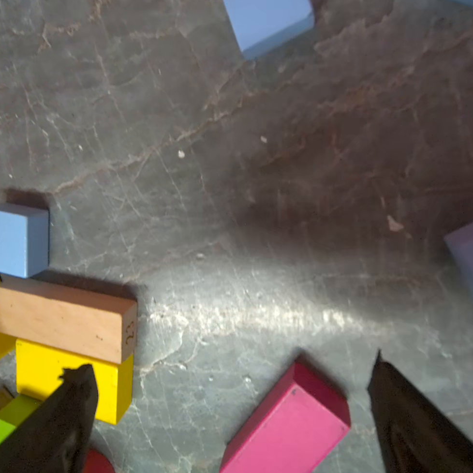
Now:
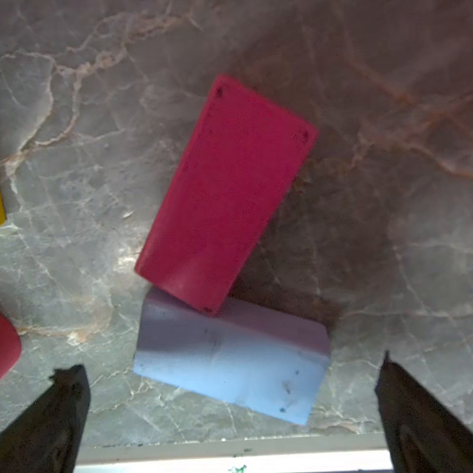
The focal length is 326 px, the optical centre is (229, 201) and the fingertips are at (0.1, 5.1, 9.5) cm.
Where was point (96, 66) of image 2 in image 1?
[214, 333]
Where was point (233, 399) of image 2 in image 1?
out of view
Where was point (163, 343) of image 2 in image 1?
out of view
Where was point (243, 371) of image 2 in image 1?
out of view
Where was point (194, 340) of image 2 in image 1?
out of view
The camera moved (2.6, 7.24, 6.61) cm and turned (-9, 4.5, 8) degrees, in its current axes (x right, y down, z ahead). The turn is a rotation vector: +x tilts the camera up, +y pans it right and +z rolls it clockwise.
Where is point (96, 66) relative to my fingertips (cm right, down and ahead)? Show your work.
In image 1: (214, 333)
Lens distortion: small, but non-square pixels can throw off triangulation
Depth ≈ 9.7 cm
Right of the camera ≈ -4.0 cm
Down from the camera ≈ -3.7 cm
From the fingertips = (right, down, depth) - fingertips = (-4.0, -3.7, 9.7) - (0.1, 5.1, 9.5) = (-4.1, -8.8, 0.2) cm
Between the fingers? no
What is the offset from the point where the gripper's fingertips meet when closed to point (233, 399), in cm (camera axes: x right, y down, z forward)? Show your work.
In image 1: out of view, so can't triangulate
Depth ≈ 11.0 cm
Right of the camera ≈ 0.1 cm
Down from the camera ≈ 6.3 cm
From the fingertips = (right, down, depth) - fingertips = (0.1, 6.3, 11.0) - (0.1, 5.1, 9.5) = (0.0, 1.2, 1.5) cm
Between the fingers? maybe
